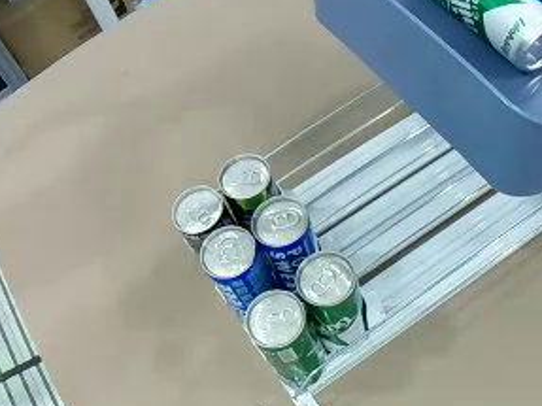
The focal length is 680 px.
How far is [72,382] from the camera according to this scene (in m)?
0.73

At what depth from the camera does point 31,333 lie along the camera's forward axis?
0.77 m

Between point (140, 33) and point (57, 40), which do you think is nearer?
point (140, 33)

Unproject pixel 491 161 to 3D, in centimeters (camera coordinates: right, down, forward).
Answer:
(15.0, -3.1, 44.8)

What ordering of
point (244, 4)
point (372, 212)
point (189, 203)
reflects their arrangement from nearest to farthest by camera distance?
point (189, 203), point (372, 212), point (244, 4)

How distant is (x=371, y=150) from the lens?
0.79 meters

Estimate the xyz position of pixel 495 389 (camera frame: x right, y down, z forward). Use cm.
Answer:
(21.9, 18.2, 62.1)

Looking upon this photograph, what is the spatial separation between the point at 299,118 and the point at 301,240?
10.92 inches

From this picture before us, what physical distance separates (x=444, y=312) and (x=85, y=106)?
571mm

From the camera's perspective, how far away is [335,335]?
24.79 inches

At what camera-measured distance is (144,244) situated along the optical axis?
79.8 centimetres

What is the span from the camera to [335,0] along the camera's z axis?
51.2cm

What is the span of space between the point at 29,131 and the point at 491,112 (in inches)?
28.37

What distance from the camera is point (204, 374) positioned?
0.70 metres

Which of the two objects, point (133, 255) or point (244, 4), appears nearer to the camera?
point (133, 255)

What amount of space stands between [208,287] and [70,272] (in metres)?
0.18

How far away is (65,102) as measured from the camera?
951 millimetres

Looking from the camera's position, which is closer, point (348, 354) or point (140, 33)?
point (348, 354)

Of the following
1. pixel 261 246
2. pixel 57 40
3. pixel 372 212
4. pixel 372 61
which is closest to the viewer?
pixel 372 61

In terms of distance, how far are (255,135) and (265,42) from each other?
158 mm

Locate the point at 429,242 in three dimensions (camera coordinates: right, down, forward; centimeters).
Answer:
(16.9, 4.1, 71.2)

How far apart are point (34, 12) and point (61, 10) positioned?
86 mm

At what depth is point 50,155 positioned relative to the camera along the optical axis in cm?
90.7
